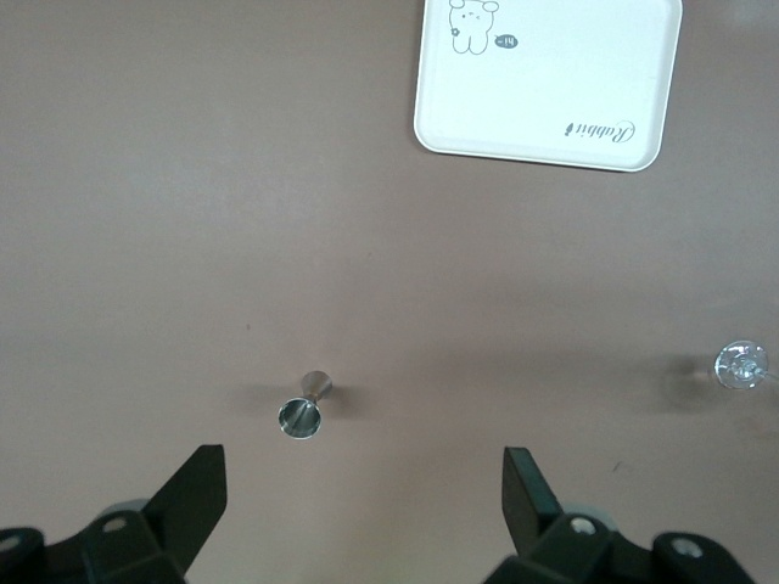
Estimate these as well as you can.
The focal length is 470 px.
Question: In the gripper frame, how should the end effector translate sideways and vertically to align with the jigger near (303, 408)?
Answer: 9.1 cm to the left, 9.4 cm down

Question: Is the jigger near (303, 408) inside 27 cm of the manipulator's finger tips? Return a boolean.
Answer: False

